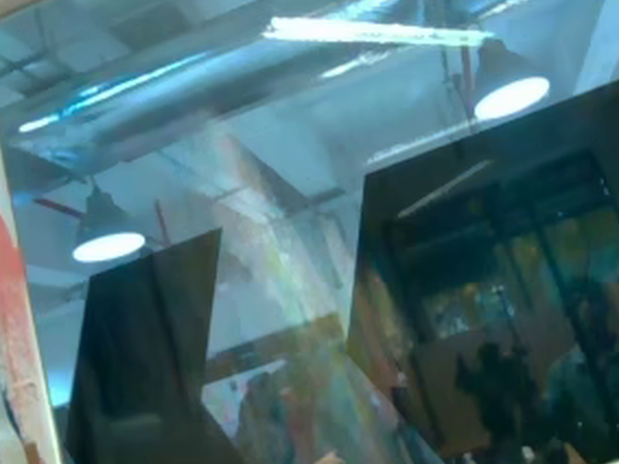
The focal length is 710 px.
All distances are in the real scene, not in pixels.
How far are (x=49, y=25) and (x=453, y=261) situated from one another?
0.714 metres

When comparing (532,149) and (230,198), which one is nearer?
(532,149)

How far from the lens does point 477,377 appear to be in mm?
872

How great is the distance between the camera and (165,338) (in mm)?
961

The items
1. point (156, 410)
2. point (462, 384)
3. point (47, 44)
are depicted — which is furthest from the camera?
point (47, 44)

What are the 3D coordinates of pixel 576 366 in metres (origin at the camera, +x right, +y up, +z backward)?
(0.316, -0.159, -0.850)

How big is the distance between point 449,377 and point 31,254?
0.605 meters

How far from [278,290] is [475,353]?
10.30 inches

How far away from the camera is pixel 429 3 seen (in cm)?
96.1

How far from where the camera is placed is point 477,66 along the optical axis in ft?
3.057

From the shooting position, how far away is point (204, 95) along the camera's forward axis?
3.324 feet

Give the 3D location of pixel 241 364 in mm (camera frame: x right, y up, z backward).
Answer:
(-88, -170, -935)

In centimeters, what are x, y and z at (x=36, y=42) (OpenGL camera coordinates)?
(-42.6, 29.5, -108.9)

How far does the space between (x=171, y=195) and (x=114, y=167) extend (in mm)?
101

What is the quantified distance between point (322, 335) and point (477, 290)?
0.669 feet

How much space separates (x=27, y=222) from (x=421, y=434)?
2.047 ft

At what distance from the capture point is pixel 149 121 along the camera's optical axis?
1.024 metres

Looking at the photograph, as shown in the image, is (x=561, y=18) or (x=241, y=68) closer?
(x=561, y=18)

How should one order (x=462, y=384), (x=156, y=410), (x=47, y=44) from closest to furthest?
(x=462, y=384) < (x=156, y=410) < (x=47, y=44)

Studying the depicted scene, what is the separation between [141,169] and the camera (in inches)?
39.87

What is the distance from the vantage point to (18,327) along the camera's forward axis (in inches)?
37.70

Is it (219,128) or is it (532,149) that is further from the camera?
(219,128)

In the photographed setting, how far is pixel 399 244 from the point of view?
0.917 m
